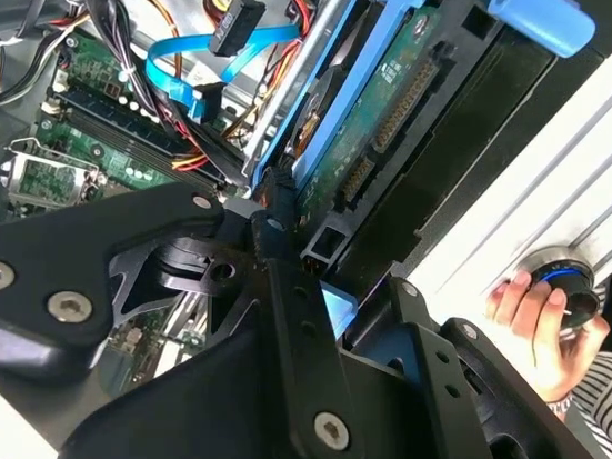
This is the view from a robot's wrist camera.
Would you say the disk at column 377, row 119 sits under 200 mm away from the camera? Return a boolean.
True
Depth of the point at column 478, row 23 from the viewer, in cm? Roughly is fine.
Approximately 9 cm.
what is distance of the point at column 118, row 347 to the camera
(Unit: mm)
Estimated at 427 mm.
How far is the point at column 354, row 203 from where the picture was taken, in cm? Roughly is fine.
It's roughly 12 cm from the lens.
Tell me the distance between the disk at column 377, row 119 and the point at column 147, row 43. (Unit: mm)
It's about 285 mm.
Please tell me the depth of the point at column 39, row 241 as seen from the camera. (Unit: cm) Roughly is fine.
Approximately 7 cm.
